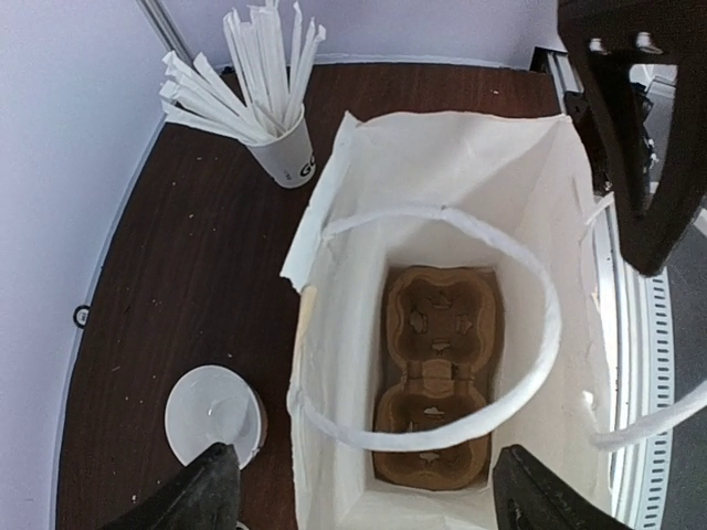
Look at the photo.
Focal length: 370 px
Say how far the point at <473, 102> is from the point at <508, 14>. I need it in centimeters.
18.9
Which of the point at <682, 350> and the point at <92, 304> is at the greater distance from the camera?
point at <92, 304>
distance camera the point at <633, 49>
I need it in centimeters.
6.9
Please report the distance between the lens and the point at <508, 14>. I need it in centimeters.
48.7
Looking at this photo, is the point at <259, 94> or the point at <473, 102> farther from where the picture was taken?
point at <473, 102>
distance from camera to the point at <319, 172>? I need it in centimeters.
50.1
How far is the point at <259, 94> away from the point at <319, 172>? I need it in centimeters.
14.2
